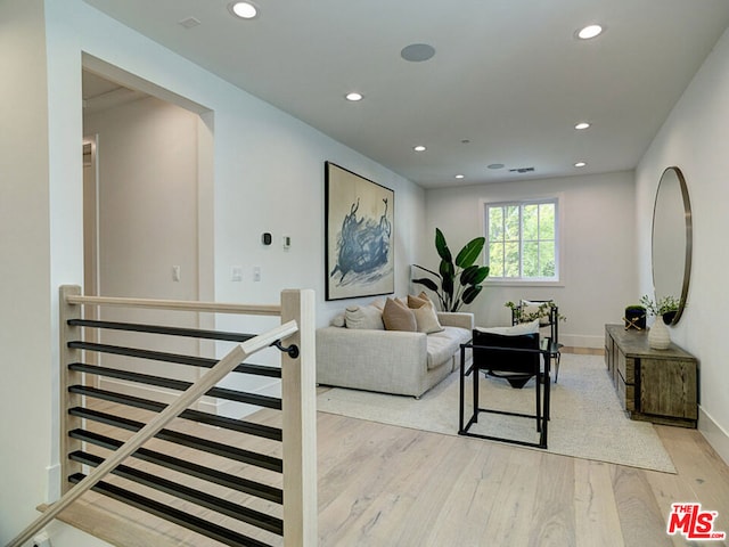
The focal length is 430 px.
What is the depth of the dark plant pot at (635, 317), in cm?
459.8
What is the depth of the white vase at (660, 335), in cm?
340.2
